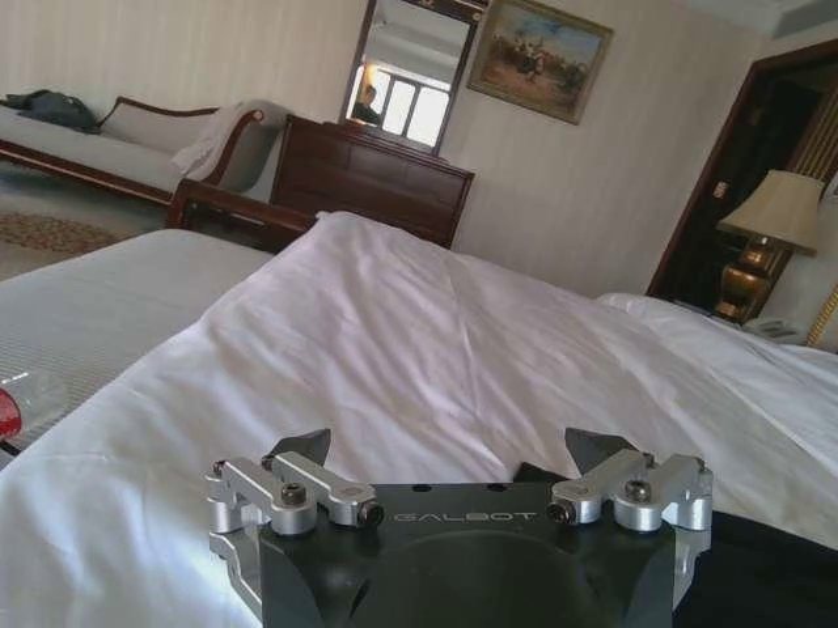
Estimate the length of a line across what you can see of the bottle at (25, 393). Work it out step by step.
Actual size ≈ 6.5 cm
Edge pixels: (18, 374), (37, 425)
Size in the image = √((37 - 18)² + (425 - 374)²) = 54 px
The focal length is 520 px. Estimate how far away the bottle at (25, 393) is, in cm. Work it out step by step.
Depth = focal length × actual size / size in the image = 520 × 6.5 / 54 = 62.6 cm
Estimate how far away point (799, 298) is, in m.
2.458
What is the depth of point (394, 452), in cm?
51.1
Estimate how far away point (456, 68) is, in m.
3.347
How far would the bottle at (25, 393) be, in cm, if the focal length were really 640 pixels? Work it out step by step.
Depth = focal length × actual size / size in the image = 640 × 6.5 / 54 = 77.0 cm
